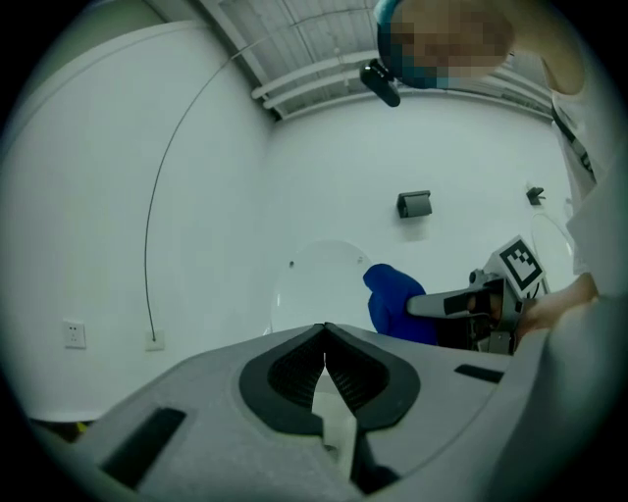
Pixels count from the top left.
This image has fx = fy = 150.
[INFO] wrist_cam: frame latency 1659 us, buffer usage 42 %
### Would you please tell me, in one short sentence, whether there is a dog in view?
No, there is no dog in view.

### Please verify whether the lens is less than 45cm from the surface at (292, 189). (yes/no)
No

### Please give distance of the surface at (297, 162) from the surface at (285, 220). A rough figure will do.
55cm

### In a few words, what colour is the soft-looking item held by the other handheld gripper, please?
Bright blue

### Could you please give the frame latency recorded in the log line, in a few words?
1659 us

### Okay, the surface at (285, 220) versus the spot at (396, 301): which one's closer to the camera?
The spot at (396, 301)

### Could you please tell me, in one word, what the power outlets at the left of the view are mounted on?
Wall

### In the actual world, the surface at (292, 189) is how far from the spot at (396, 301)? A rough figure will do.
108cm

